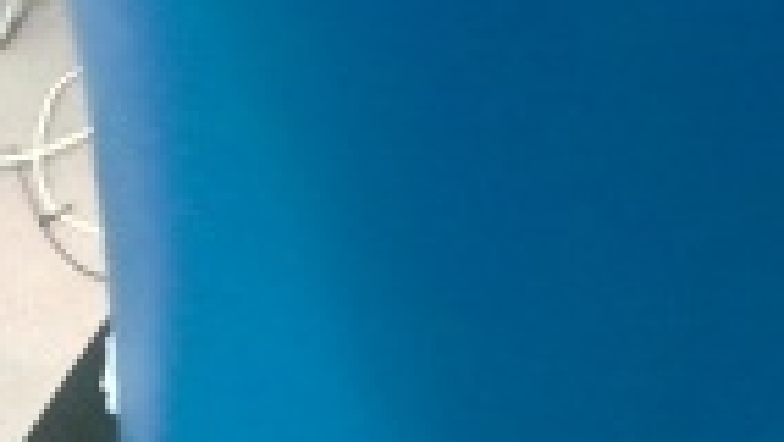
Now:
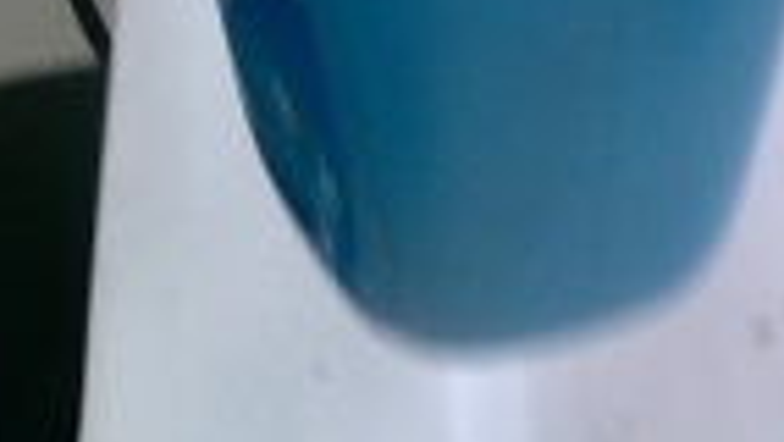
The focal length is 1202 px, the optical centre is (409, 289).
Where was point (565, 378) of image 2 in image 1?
out of view
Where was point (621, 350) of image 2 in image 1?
out of view
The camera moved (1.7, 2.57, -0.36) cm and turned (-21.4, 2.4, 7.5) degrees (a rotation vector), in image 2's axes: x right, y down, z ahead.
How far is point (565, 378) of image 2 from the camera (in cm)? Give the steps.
Match in image 1: out of view, so can't triangulate
Depth by eye ≈ 26.6 cm
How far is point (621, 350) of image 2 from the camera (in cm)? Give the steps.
Match in image 1: out of view, so can't triangulate
Depth by eye ≈ 26.9 cm
